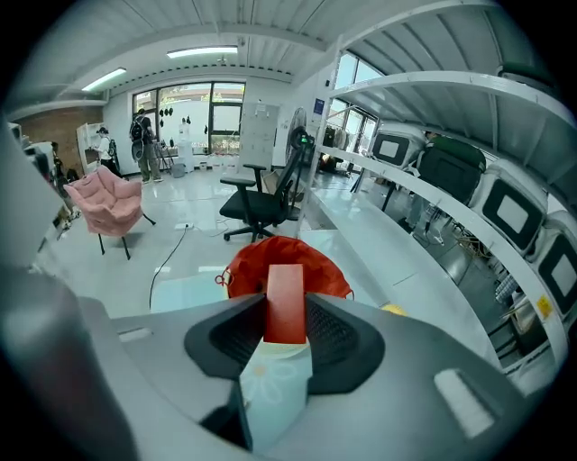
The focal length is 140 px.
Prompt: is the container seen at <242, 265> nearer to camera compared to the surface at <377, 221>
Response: Yes.

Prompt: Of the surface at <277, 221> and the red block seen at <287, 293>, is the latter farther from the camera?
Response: No.

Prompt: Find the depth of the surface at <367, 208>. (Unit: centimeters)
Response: Roughly 105.1 cm.

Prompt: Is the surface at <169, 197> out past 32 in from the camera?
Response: Yes.

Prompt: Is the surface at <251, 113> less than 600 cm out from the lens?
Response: Yes.

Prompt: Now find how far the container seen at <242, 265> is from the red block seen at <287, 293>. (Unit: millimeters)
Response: Roughly 129 mm.

